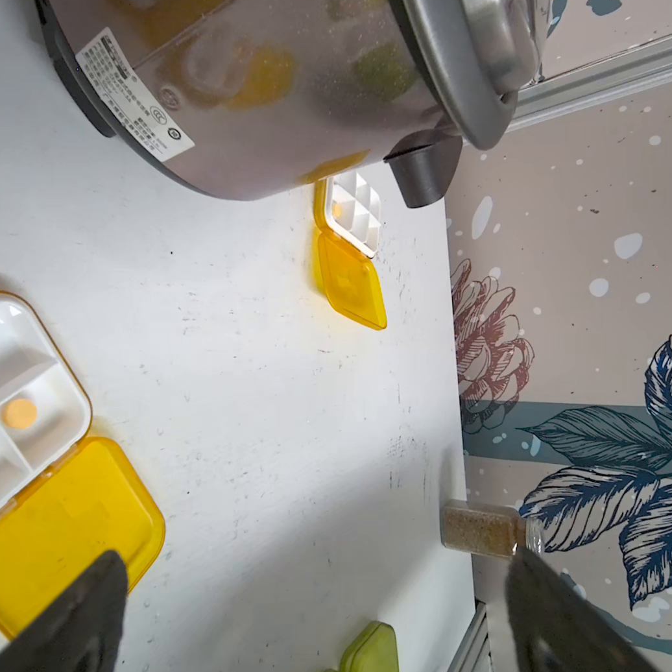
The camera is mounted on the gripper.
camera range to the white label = 0.177 m.
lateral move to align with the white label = Left: 0.079 m.
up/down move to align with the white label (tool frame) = Up: 0.087 m.
